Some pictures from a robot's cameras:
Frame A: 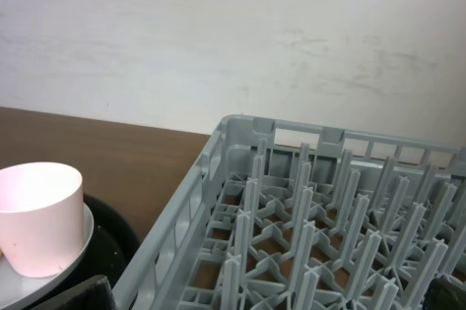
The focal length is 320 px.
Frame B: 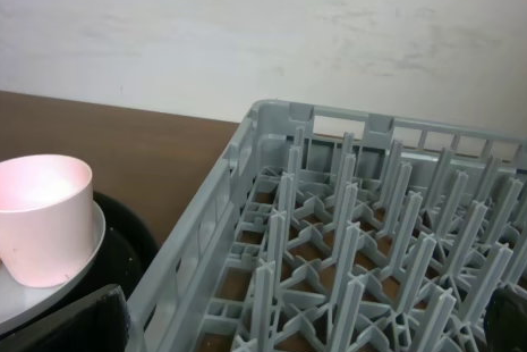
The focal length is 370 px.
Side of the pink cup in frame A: left.
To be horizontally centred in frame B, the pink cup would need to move right.
